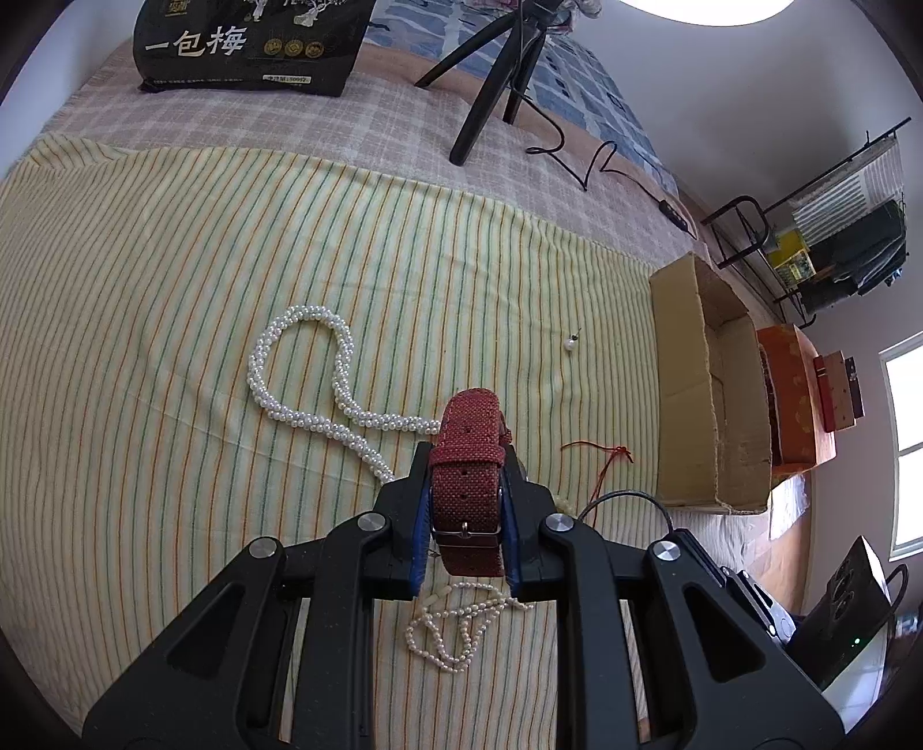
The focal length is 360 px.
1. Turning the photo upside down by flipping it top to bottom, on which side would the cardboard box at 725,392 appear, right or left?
right
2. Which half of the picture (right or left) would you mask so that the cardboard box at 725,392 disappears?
right
